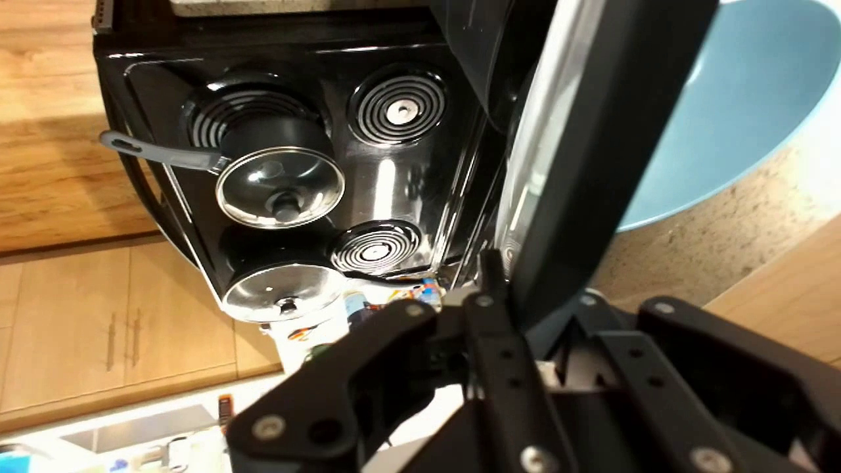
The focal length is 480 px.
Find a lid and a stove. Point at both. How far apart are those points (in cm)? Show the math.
Lid: at (281, 184), depth ≈ 73.3 cm
Stove: at (355, 71), depth ≈ 72.4 cm
Difference in the image plane ≈ 20.4 cm
Depth difference = 73.3 − 72.4 = 0.9 cm
Straight-line distance = √(difference in the image plane² + depth difference²) = √(20.4² + 0.9²) = 20.4 cm
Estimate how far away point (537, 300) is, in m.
0.11
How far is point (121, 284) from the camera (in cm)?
201.8
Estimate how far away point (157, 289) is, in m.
2.01
